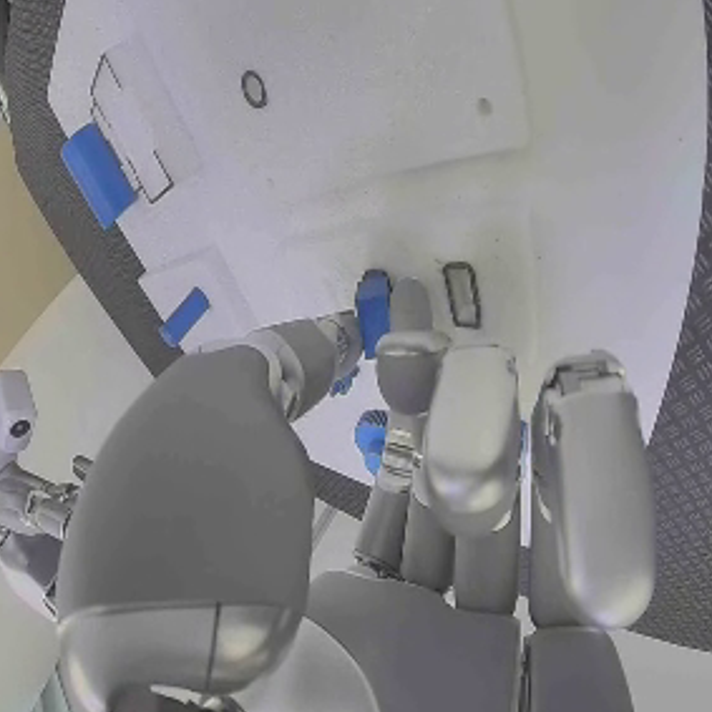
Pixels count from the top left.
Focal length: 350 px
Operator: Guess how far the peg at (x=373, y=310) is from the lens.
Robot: 5.0 in
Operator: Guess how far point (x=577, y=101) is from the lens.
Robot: 2.8 in
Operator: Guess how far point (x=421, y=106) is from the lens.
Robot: 3.5 in
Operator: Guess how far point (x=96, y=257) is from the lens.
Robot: 14.7 in
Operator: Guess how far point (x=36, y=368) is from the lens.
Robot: 39.6 in
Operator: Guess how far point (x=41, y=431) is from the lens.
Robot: 39.0 in
